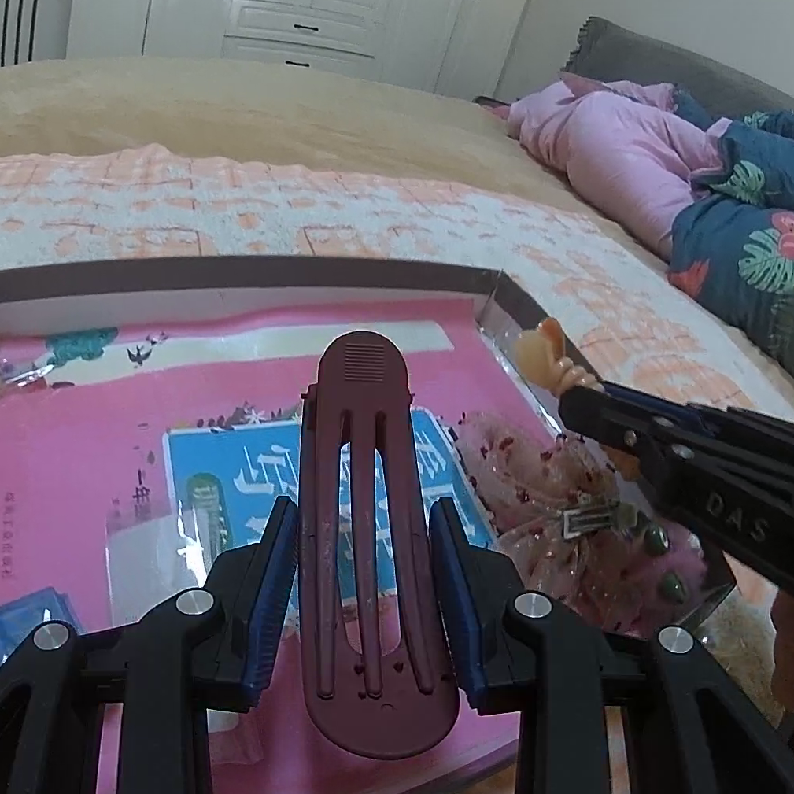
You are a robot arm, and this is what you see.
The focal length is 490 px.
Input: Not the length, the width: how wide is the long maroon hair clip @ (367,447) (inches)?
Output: ~1.1 in
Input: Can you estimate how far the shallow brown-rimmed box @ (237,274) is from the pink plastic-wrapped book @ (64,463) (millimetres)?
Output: ~122 mm
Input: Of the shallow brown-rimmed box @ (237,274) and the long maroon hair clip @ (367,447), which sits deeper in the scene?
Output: The shallow brown-rimmed box
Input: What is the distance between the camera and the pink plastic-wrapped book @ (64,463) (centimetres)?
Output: ~16.0 cm
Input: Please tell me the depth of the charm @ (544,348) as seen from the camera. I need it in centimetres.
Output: ~19.0 cm
